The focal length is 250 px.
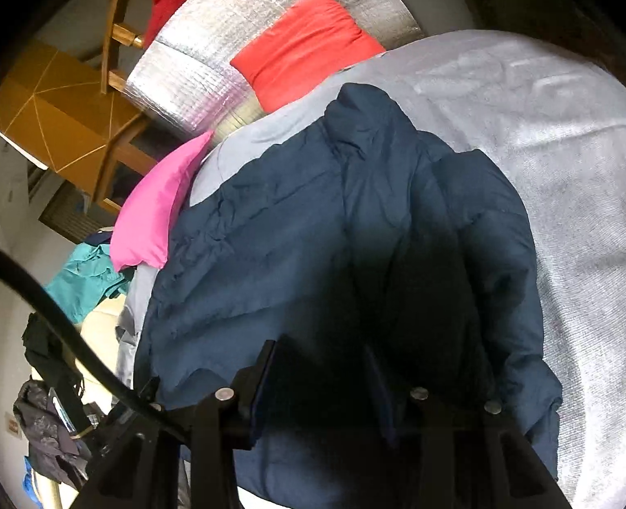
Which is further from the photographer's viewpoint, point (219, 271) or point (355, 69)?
point (355, 69)

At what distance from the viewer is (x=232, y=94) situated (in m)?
0.79

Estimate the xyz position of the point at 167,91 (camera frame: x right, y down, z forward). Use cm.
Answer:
(-57.1, -66.8, 71.5)

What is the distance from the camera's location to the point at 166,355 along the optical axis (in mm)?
210

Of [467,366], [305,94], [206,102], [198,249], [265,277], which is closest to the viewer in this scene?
[467,366]

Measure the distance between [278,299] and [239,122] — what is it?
981mm

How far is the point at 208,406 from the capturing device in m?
0.06

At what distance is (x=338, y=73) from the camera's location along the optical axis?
19.62 inches

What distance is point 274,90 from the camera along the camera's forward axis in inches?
24.34

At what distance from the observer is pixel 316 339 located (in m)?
0.12

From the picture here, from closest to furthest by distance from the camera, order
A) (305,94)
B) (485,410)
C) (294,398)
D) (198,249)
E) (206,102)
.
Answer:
(485,410), (294,398), (198,249), (305,94), (206,102)

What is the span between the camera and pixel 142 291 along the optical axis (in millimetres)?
637

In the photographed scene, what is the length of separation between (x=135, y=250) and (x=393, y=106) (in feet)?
2.06

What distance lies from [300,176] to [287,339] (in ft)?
0.42

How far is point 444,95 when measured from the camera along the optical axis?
21.6 cm

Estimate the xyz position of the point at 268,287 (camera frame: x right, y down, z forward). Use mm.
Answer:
(-29, 21, 160)

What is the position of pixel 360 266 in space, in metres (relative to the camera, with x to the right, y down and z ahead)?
(0.025, 0.006, 0.131)

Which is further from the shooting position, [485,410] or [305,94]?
[305,94]

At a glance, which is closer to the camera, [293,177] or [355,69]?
[293,177]

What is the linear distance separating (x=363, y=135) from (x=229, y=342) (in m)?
0.17

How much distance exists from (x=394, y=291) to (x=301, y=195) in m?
0.10

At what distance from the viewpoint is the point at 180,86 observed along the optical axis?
71.2cm

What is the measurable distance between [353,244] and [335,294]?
30 millimetres
